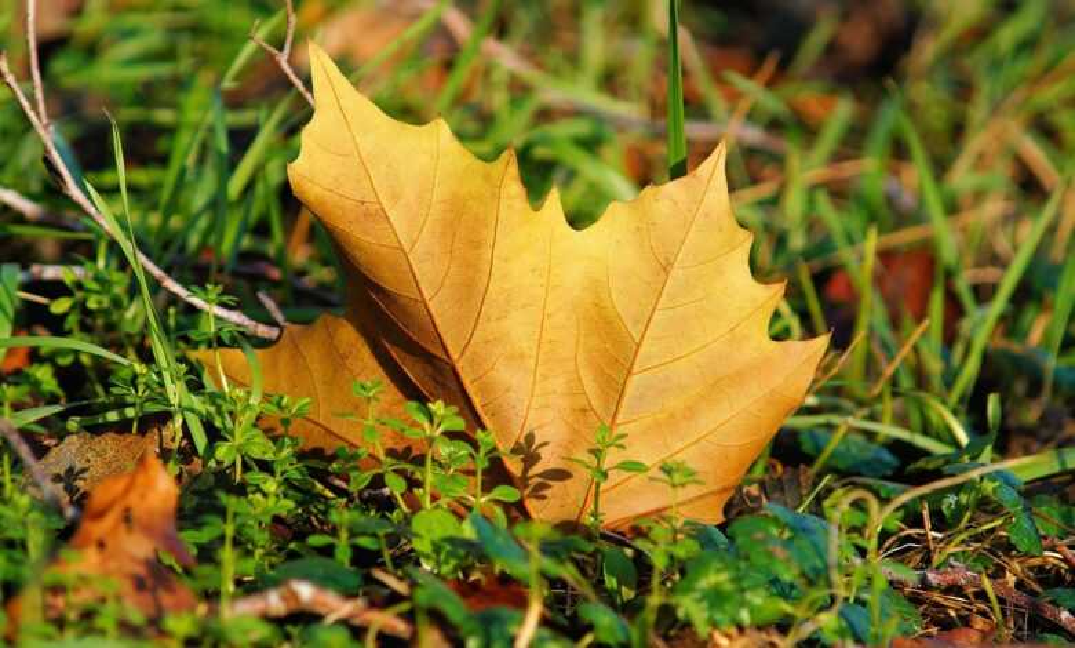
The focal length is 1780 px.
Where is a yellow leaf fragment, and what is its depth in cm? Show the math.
Position in the image: (543, 310)
Edges: (291, 182), (783, 418)
Size in the image = √((783 − 291)² + (418 − 182)²) = 546 px
True size ≈ 13.0 cm
Depth = focal length × true size / size in the image = 1780 × 13.0 / 546 = 42.4 cm
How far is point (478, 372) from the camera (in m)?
0.425
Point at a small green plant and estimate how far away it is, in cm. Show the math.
Position in the image: (604, 469)
Edges: (591, 528), (611, 429)
Size in the image = √((611 − 591)² + (528 − 429)²) = 101 px
True size ≈ 2.3 cm
Depth = focal length × true size / size in the image = 1780 × 2.3 / 101 = 40.5 cm
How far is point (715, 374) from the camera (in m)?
0.428
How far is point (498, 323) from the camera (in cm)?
42.3
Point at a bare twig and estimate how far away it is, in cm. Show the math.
Position in the image: (317, 605)
Edges: (232, 601), (411, 625)
Size in the image = √((411 − 232)² + (625 − 601)²) = 181 px
True size ≈ 3.8 cm
Depth = focal length × true size / size in the image = 1780 × 3.8 / 181 = 37.4 cm
